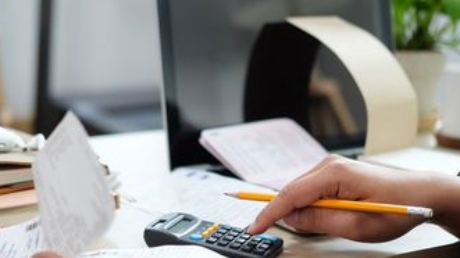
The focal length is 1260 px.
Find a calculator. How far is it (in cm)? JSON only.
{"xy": [213, 237], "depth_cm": 113.4}
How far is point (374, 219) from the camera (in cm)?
114.5
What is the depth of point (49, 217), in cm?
98.1
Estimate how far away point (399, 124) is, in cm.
155.8
